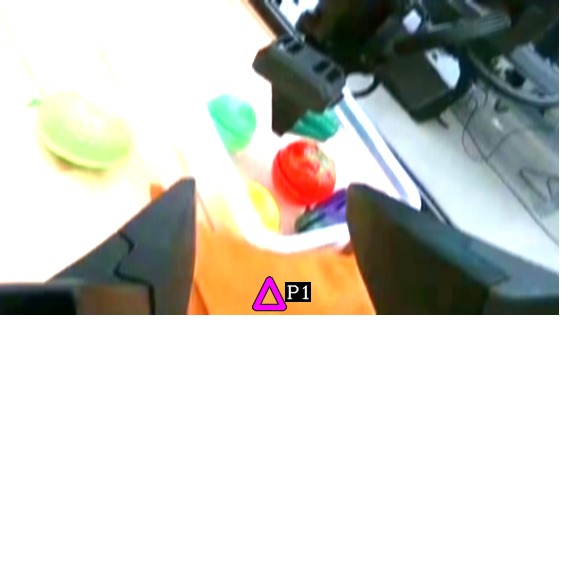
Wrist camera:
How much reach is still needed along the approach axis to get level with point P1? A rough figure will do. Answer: It's 95 mm.
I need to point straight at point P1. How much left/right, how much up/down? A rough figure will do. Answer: Just 13 mm right and 116 mm down.
